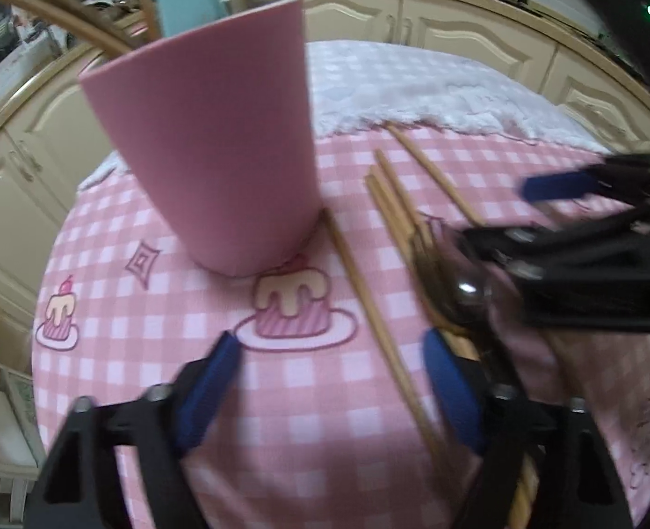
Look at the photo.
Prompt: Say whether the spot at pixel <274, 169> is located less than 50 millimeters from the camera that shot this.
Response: No

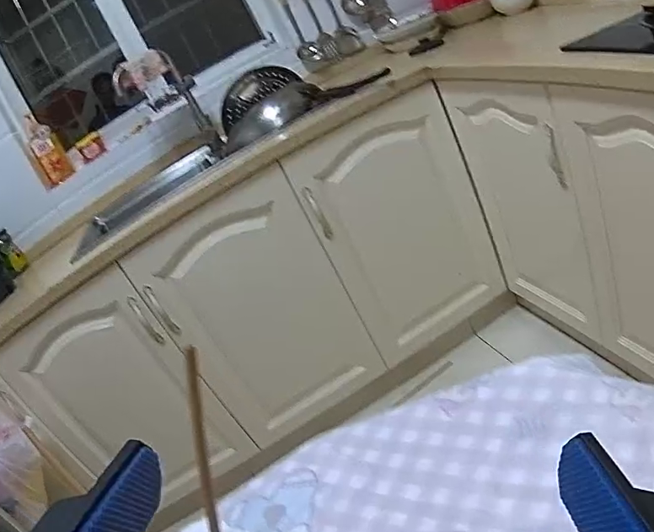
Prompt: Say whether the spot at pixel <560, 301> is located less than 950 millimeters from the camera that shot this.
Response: No

